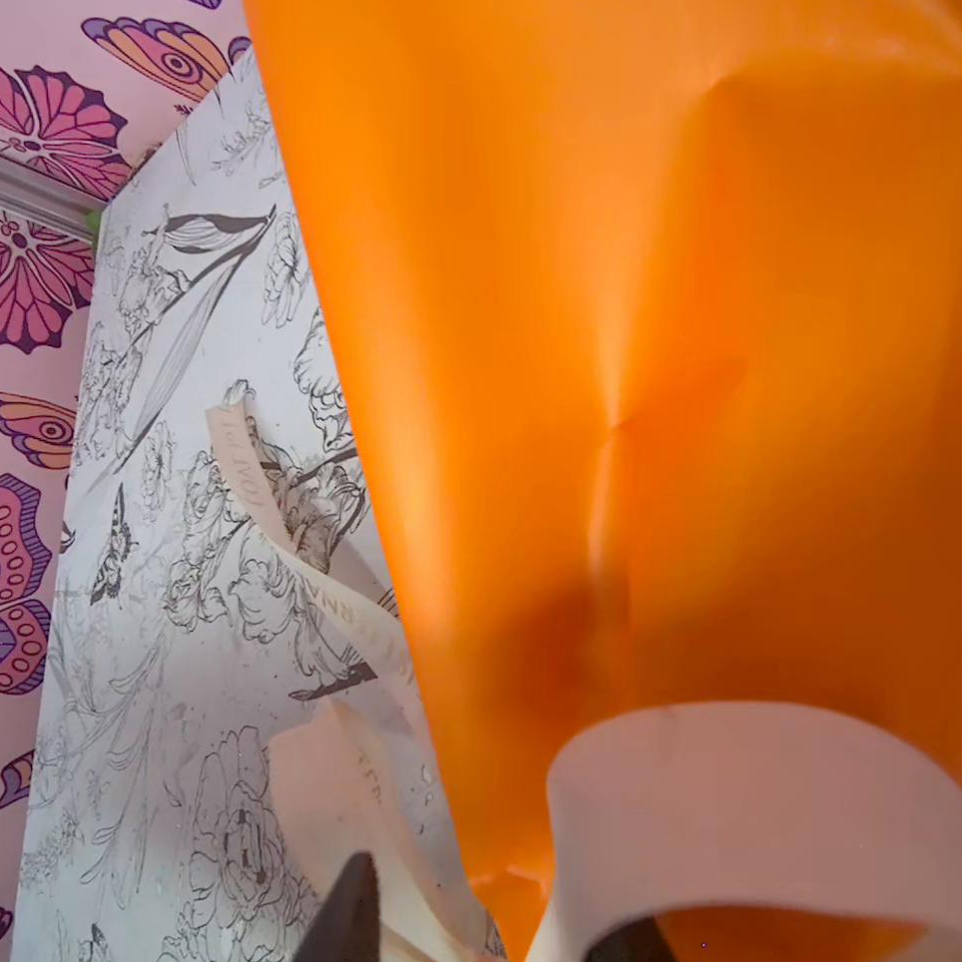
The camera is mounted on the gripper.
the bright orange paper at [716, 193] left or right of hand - Right
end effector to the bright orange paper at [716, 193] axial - 2.8 centimeters
